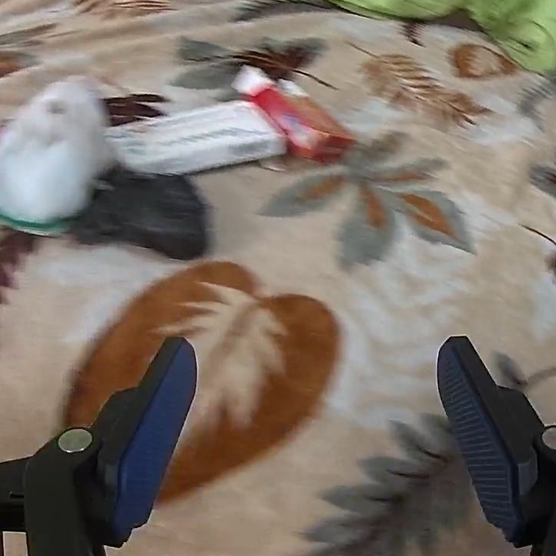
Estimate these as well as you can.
1. Someone sees this photo reflected in a mirror. Which half, right or left, should they look at to find the part of the leaf-patterned bed cover at pixel [397, 295]?
Left
2. When adding a border on one side to centre the leaf-patterned bed cover at pixel [397, 295], which side is left without a border, right or left?
Left
